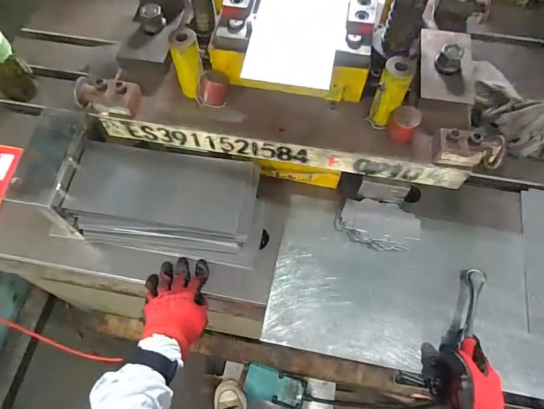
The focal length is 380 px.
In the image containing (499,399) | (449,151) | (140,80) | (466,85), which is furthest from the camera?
(140,80)

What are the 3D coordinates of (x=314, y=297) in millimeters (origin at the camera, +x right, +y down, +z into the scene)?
(68, 150, 593)

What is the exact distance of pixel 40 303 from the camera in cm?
147.3

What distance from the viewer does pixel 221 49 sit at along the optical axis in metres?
0.57

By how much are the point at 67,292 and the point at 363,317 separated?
1120 mm

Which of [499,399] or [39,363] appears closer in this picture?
[499,399]

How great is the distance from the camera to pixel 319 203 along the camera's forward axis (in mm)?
688

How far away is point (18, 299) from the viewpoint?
139.1cm

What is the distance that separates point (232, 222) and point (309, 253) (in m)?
0.15

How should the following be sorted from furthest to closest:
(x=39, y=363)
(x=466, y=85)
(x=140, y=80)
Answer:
(x=39, y=363), (x=140, y=80), (x=466, y=85)

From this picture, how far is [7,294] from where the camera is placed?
1.30 meters

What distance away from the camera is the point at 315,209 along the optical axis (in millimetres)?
668

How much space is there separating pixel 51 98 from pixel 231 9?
0.47 m

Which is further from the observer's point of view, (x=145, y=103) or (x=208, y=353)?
(x=208, y=353)

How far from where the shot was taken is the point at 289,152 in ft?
1.94

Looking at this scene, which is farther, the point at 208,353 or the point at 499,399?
the point at 208,353

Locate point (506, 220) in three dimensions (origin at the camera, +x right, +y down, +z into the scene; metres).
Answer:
(0.418, 0.030, 0.668)

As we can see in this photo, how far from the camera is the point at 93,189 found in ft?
1.89

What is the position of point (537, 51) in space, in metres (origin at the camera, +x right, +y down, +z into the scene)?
(0.601, -0.345, 0.876)

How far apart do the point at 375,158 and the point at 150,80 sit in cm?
40.3

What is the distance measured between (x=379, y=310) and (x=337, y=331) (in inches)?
3.11

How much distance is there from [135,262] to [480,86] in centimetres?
70.4

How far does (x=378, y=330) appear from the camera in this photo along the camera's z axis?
1.868 feet
